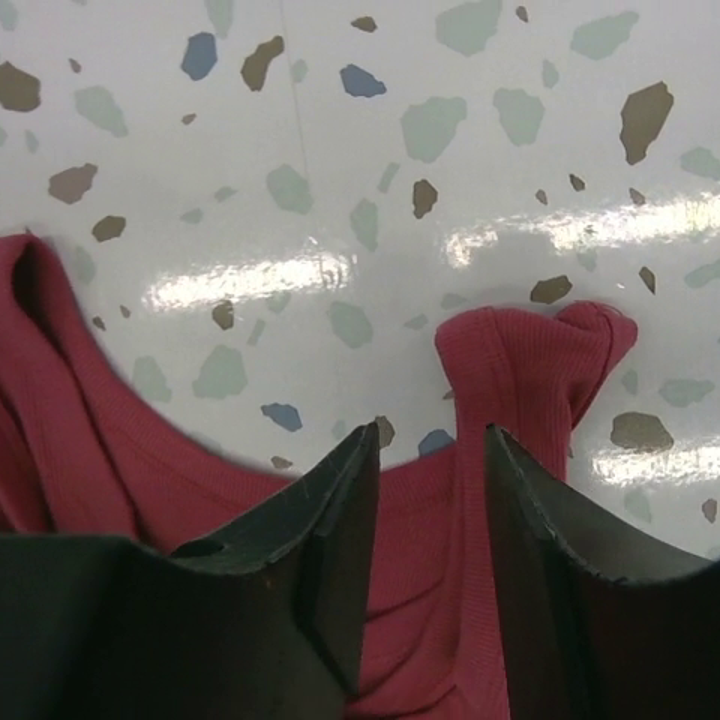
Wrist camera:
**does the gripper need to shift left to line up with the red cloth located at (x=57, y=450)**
yep

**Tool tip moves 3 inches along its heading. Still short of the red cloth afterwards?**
nope

